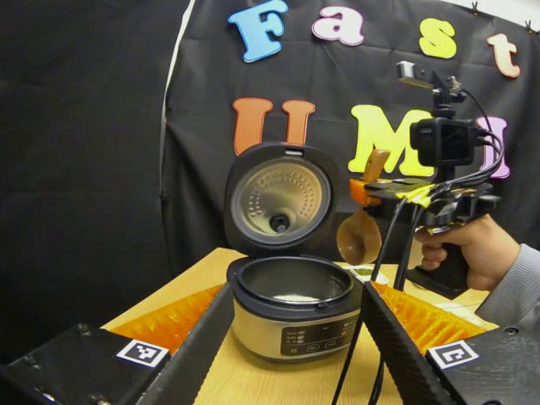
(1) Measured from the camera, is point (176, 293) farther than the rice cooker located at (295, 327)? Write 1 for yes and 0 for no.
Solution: 1
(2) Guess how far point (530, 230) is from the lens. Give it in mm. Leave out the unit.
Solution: 724
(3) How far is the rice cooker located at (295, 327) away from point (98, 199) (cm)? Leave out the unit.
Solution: 74.2
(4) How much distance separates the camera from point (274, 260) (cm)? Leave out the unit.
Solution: 52.9
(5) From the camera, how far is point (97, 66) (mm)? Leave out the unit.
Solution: 640
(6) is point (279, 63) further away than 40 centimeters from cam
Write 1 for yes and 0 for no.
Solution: 1
